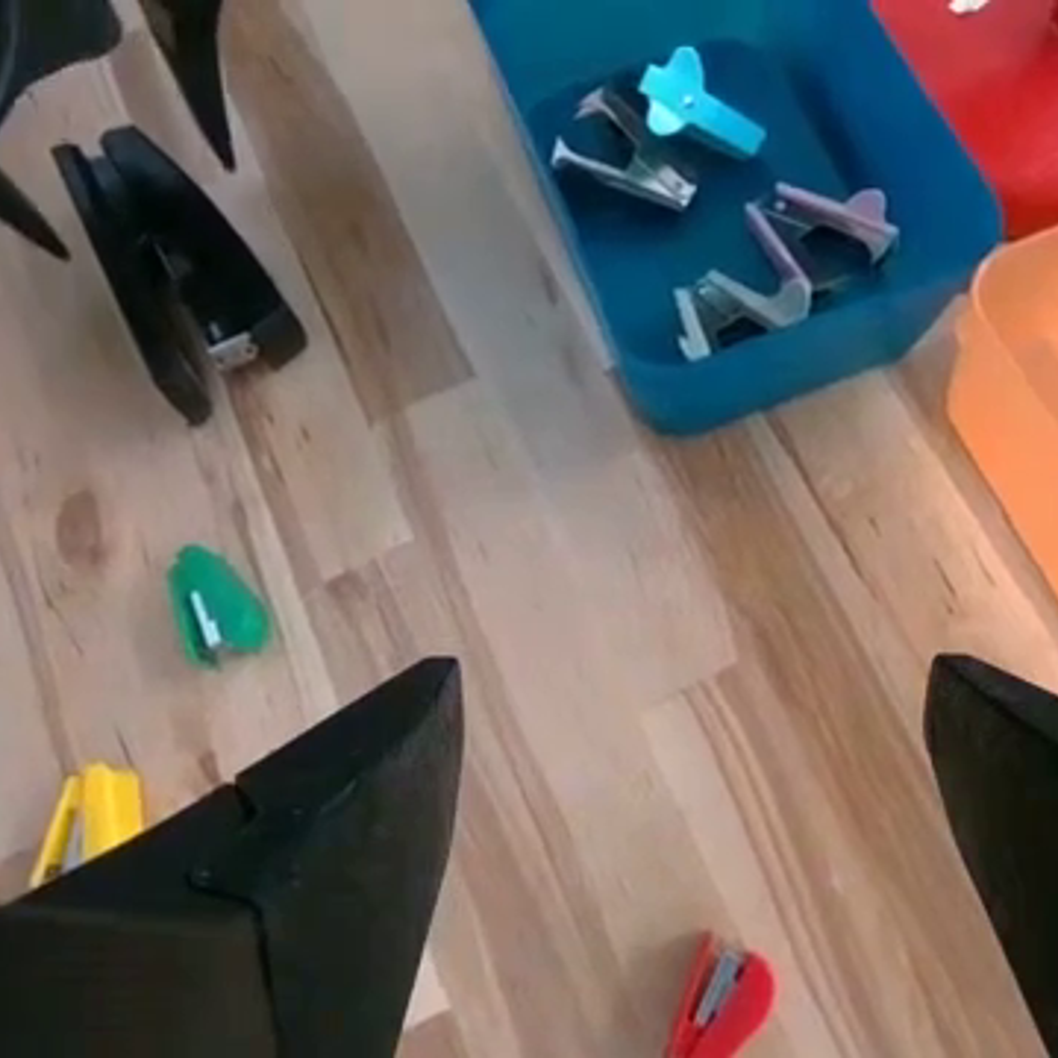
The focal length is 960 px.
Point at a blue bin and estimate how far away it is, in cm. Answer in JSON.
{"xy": [809, 69], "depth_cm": 37.4}
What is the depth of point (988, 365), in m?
0.293
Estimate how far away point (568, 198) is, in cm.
37.7
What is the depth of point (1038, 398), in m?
0.338
